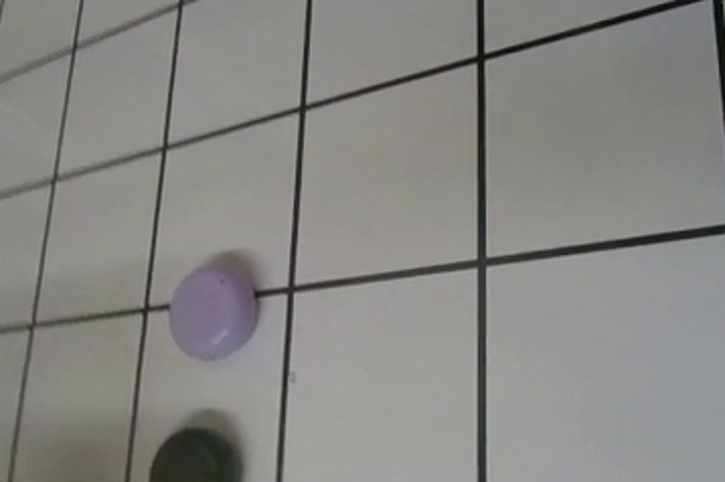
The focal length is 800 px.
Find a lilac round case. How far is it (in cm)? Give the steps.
Position in the image: (211, 308)
Edges: (213, 264), (213, 359)
Size in the image = 359 - 264 = 95 px
True size ≈ 4.8 cm
Distance = focal length * true size / size in the image = 800 * 4.8 / 95 = 40.4 cm
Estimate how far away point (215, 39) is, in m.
0.48
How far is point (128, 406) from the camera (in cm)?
43.9
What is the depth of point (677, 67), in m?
0.32
